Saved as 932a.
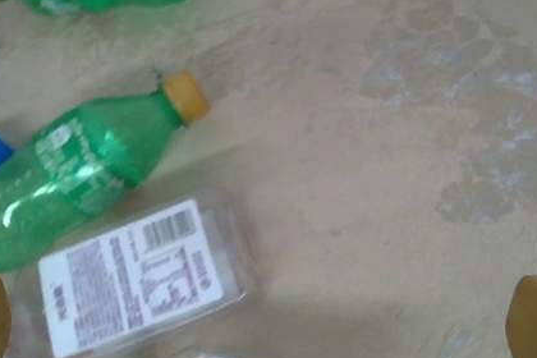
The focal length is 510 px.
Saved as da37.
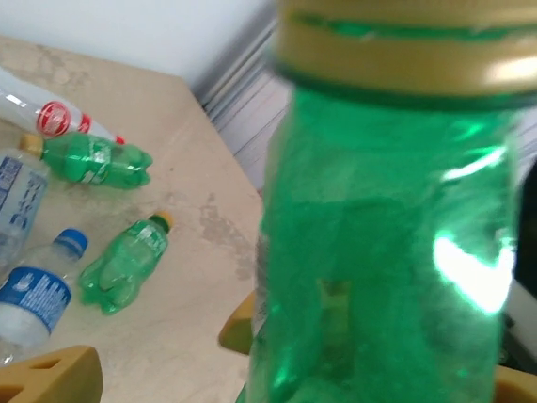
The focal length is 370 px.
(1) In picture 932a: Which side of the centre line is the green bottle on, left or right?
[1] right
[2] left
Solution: [2] left
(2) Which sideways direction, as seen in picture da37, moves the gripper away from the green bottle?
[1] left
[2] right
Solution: [2] right
